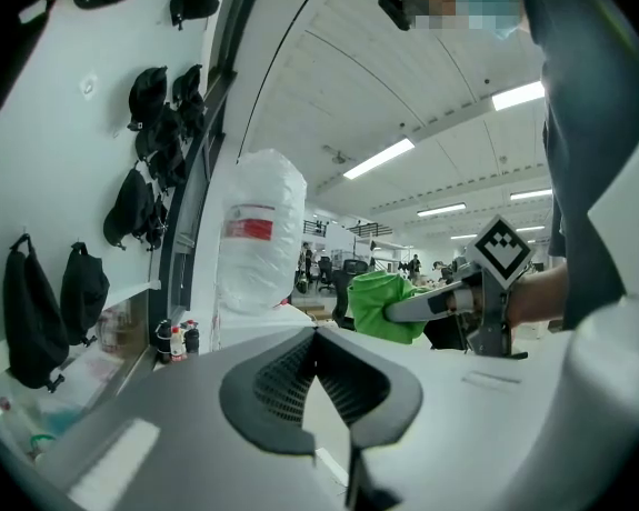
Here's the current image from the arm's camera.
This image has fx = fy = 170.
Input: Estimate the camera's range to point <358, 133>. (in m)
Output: 2.01m
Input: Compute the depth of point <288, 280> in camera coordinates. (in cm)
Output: 48cm
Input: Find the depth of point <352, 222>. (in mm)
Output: 5118mm
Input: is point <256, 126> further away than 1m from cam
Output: yes
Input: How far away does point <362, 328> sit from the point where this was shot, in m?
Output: 0.21m
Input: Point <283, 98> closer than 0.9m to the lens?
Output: no
